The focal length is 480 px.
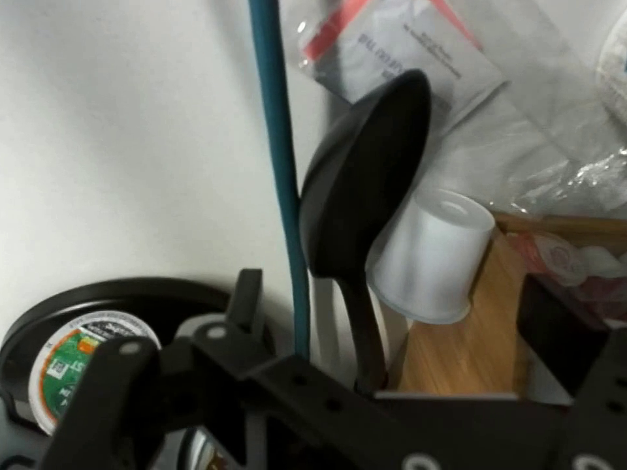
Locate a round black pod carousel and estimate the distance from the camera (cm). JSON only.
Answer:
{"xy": [159, 297], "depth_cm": 22.4}

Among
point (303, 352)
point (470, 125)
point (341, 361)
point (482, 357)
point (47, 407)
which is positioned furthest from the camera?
point (341, 361)

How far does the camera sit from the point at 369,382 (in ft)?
0.843

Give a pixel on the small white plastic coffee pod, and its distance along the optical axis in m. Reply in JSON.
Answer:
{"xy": [434, 260], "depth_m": 0.200}

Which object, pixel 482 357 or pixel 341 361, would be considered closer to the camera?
pixel 482 357

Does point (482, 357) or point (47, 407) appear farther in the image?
point (482, 357)

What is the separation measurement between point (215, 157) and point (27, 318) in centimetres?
12.3

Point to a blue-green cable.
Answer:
[283,169]

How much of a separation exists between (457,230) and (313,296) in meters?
0.088

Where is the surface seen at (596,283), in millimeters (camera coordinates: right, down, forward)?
(138, 24, 237)

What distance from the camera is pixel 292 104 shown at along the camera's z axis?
7.18 inches

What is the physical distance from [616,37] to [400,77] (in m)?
0.098

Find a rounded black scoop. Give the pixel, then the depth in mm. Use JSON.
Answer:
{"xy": [364, 176], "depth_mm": 162}

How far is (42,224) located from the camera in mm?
201

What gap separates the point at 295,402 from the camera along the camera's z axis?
0.277 ft

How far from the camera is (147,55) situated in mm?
162

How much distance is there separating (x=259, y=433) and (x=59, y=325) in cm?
16.5

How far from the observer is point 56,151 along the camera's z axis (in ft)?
0.590

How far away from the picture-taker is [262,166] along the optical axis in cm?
19.9

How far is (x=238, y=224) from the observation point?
21.8 cm

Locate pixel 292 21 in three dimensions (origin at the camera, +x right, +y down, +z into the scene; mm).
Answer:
(-7, -72, 161)
